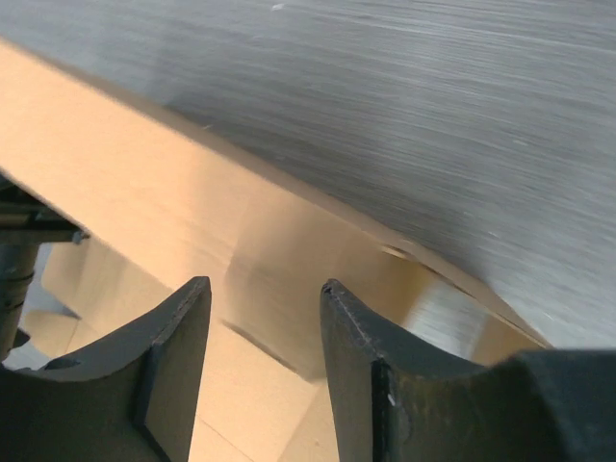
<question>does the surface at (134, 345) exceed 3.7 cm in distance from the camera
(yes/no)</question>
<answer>yes</answer>
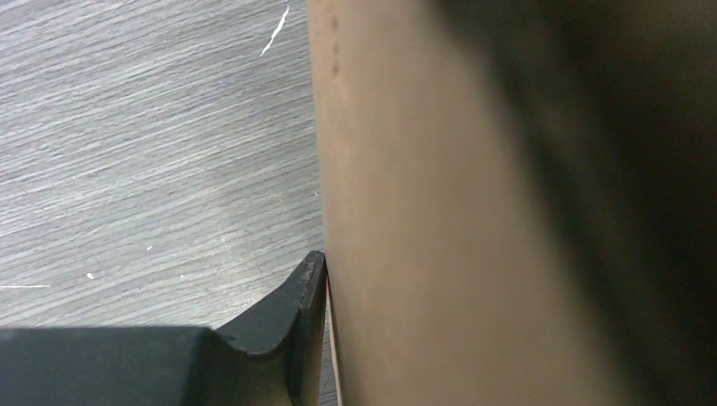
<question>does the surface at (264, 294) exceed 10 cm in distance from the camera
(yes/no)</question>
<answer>yes</answer>
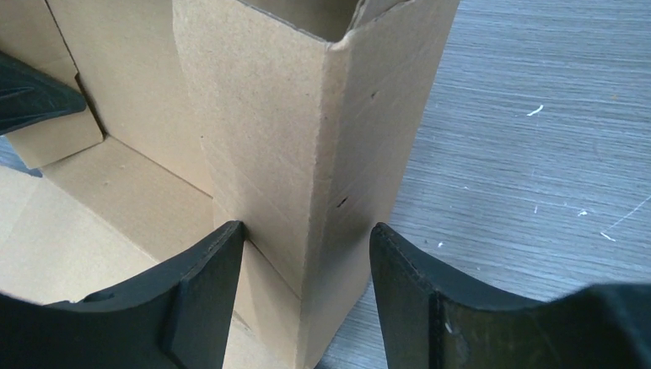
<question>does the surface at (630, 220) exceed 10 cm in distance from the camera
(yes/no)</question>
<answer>yes</answer>
